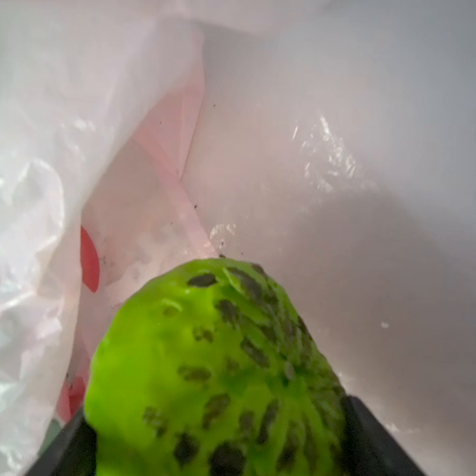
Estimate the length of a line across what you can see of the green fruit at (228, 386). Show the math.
True span ~ 6.1 cm
Endpoints: (89, 386), (340, 386)
Span in the image = 340 - 89 = 251 px
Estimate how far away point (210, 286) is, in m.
0.084
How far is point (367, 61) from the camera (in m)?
0.166
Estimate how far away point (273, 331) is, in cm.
8.4
